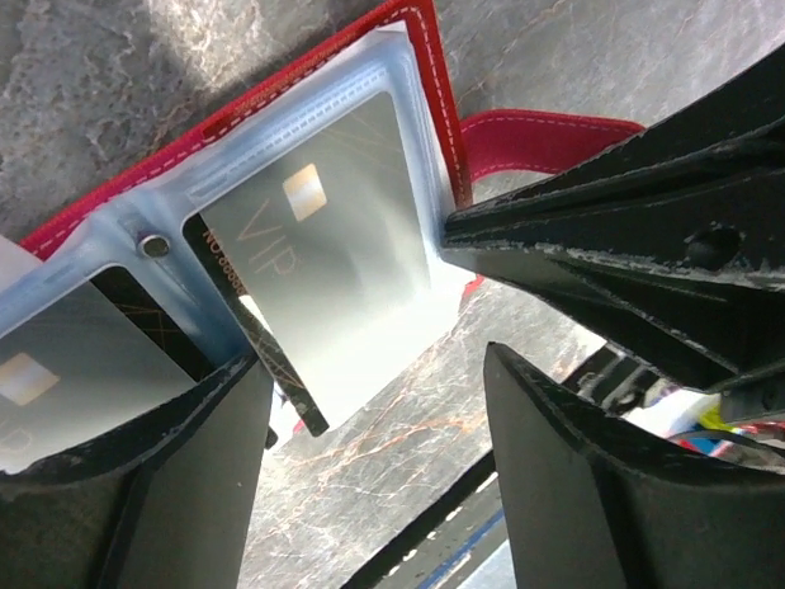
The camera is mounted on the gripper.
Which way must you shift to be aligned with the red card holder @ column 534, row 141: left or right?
That's right.
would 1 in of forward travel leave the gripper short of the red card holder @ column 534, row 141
yes
